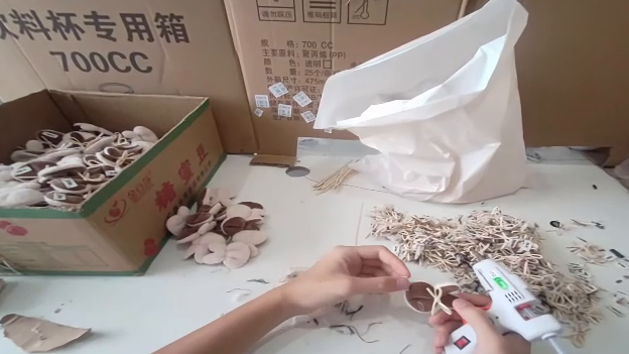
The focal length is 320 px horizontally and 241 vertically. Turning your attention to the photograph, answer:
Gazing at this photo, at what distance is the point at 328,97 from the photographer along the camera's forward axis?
562mm

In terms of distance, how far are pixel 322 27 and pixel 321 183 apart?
0.344m

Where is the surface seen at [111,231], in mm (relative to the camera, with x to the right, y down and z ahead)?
(-231, 85, 385)

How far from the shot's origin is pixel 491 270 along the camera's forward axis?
32.4 cm

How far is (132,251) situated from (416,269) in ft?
1.254

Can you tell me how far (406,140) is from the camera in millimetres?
522

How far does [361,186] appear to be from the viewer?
63.5 cm

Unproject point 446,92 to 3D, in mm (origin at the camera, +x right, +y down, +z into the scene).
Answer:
(158, -131, 386)

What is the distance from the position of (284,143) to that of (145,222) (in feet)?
1.223

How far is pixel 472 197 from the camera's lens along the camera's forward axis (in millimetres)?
573

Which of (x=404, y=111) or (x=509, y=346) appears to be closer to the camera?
(x=509, y=346)

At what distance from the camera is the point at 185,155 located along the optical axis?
1.809 ft

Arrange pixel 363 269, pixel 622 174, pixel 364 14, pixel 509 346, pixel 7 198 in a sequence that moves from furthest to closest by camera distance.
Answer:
pixel 622 174
pixel 364 14
pixel 7 198
pixel 363 269
pixel 509 346

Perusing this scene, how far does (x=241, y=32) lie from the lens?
0.593 metres

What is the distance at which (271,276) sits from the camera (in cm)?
42.8

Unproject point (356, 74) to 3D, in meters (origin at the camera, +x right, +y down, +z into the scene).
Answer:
(0.069, -0.210, 0.528)

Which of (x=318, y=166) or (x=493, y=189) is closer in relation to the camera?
(x=493, y=189)

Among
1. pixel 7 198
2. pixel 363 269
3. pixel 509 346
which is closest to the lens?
pixel 509 346

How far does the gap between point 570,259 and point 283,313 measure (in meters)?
0.443

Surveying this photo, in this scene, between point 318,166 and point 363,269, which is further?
point 318,166

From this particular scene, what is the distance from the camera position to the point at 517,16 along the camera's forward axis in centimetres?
35.6

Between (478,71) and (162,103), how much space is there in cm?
54.1

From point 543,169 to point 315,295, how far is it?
2.209ft
